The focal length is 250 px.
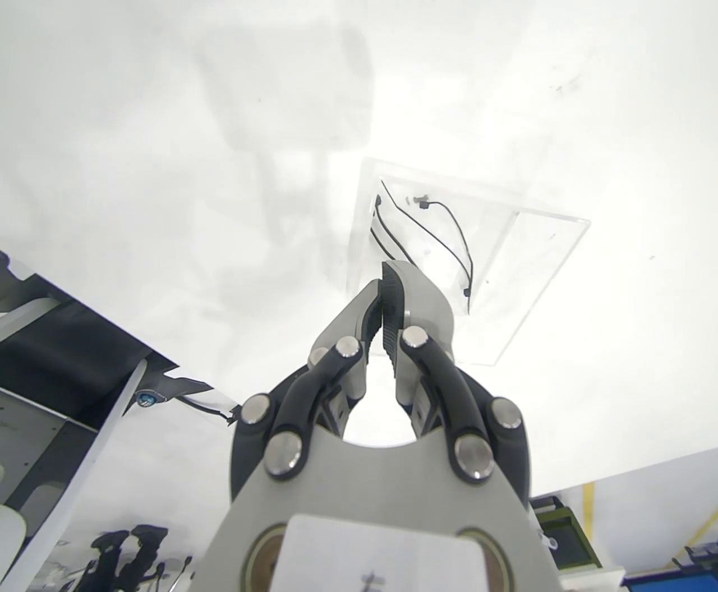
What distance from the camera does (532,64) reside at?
0.109m

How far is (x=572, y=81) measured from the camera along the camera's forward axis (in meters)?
0.113

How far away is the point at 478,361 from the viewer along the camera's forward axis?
0.212 meters

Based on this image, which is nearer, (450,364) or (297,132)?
(450,364)

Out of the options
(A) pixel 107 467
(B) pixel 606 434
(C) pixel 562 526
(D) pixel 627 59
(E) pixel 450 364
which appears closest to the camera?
(E) pixel 450 364

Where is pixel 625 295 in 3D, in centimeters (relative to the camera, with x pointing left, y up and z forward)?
(-18.1, -1.4, 18.4)

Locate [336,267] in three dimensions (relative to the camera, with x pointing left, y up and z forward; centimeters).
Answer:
(2.7, 0.6, 15.5)

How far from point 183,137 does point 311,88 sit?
0.206ft

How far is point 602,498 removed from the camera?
6.870 feet

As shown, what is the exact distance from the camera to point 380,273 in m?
0.159

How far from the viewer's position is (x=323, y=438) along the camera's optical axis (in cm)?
6.1

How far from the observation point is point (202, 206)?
13.0 centimetres

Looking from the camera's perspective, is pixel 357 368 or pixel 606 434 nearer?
pixel 357 368

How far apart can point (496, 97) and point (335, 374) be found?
0.136 m

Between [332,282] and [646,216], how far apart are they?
197 millimetres

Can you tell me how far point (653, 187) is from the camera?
14.3cm

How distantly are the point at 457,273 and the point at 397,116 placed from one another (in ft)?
0.317

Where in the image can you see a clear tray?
(539, 268)
